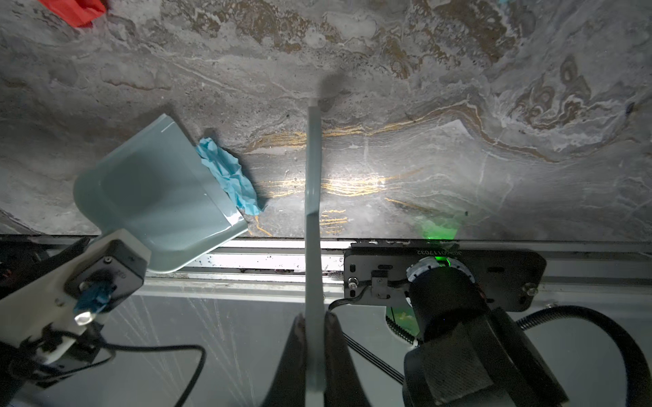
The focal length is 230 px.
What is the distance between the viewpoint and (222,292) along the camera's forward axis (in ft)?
0.990

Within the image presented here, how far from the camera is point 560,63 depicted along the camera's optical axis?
0.556 feet

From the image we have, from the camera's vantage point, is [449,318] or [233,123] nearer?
[449,318]

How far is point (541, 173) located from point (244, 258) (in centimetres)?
31.0

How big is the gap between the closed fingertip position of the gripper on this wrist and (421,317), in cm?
14.4

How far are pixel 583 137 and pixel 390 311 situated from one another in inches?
9.31

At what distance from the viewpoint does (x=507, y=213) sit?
0.219 meters

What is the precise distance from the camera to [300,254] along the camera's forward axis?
26.8cm

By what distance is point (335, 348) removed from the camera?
0.073m

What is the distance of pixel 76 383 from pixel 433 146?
2.431 feet

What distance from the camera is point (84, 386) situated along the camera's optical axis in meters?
0.454

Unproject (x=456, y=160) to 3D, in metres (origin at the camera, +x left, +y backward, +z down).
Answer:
(-0.128, -0.206, -0.032)

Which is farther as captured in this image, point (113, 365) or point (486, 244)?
point (113, 365)

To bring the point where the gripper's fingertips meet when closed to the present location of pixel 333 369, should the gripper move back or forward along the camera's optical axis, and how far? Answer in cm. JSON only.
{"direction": "back", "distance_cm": 2.9}

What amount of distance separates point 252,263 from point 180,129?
0.159m

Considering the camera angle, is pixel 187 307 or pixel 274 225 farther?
pixel 187 307

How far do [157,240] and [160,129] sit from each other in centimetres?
13.1

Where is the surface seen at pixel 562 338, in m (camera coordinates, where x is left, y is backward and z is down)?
(-0.289, -0.266, 0.153)

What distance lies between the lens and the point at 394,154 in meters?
0.210

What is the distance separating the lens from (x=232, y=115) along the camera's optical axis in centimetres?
21.4

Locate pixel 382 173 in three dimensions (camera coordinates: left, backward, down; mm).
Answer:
(-65, -219, -22)

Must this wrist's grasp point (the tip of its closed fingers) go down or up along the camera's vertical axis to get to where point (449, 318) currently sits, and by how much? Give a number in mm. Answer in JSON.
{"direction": "down", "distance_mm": 40}

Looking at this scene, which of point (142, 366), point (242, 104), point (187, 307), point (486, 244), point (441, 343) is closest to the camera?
point (441, 343)

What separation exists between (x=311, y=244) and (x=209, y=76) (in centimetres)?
18.2

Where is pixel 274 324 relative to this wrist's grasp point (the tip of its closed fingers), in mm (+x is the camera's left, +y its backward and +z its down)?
(53, -219, 112)

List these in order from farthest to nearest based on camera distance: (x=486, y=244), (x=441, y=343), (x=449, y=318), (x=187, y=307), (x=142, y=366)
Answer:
(x=142, y=366) > (x=187, y=307) > (x=486, y=244) > (x=449, y=318) > (x=441, y=343)

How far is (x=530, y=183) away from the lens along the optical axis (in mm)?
205
